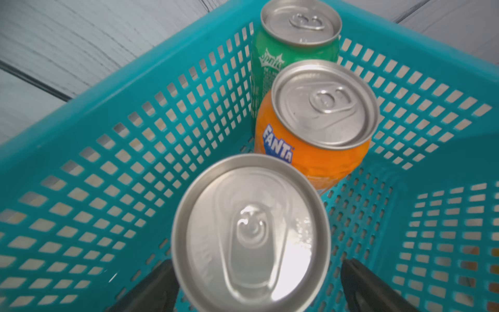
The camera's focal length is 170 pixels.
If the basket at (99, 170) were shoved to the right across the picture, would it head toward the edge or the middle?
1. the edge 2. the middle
2
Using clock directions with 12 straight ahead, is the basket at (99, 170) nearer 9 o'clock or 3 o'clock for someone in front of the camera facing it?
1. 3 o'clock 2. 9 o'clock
1
